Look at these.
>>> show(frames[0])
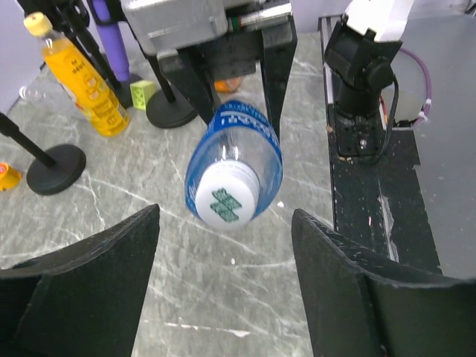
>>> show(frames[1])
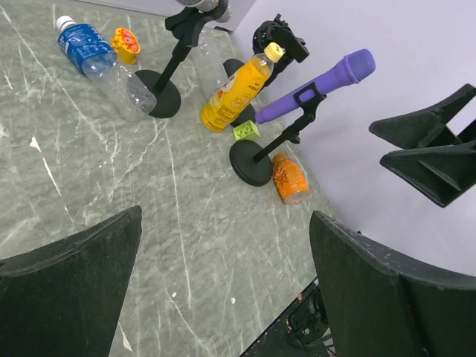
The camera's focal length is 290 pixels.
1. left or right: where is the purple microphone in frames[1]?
Right
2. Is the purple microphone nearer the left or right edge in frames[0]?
Left
